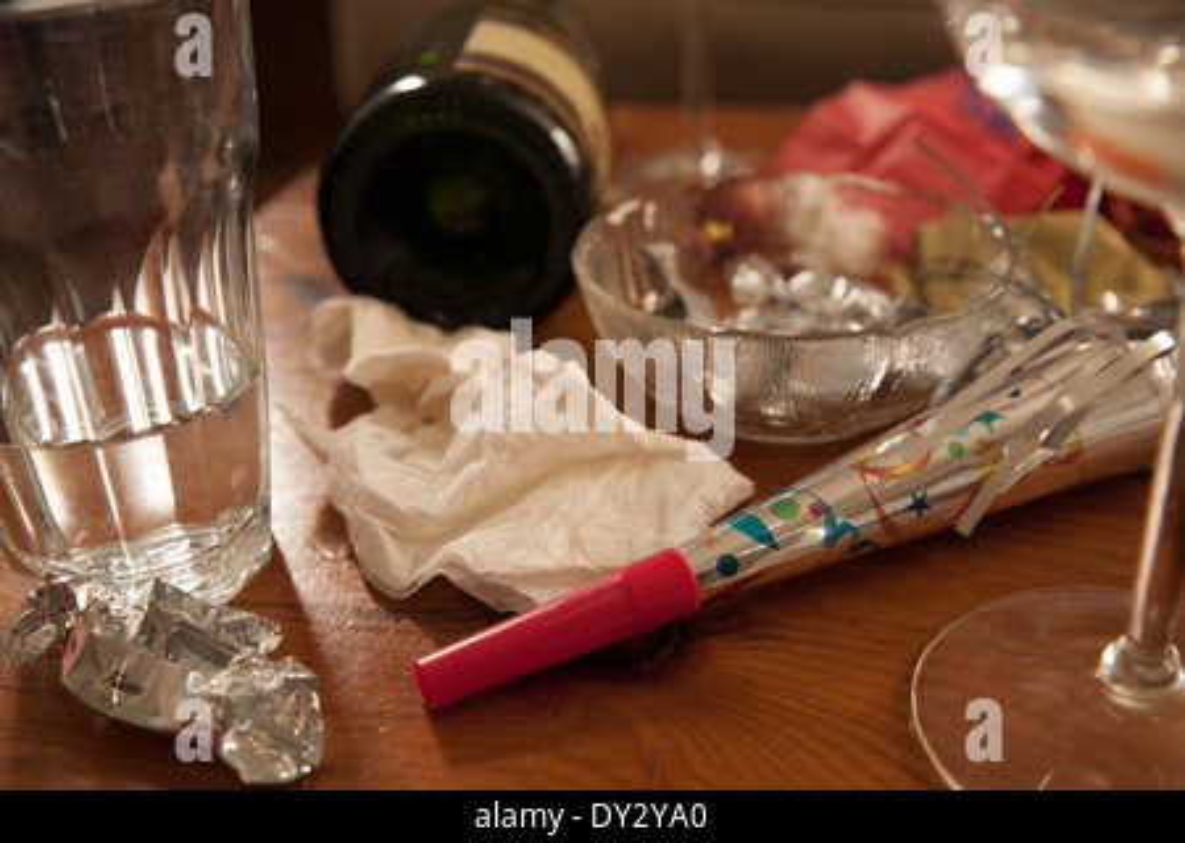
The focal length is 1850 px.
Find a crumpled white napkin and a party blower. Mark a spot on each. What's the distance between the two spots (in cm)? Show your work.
Crumpled white napkin: at (493, 475), depth: about 39.8 cm
Party blower: at (867, 496), depth: about 38.6 cm
Offset across the image: about 7.9 cm
Depth offset = 39.8 - 38.6 = 1.2 cm
Straight-line distance = sqrt(offset across the image^2 + depth offset^2) = sqrt(7.9^2 + 1.2^2) = 8.0 cm
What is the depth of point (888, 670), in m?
0.365
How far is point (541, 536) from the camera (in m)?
0.387
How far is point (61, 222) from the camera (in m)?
0.344
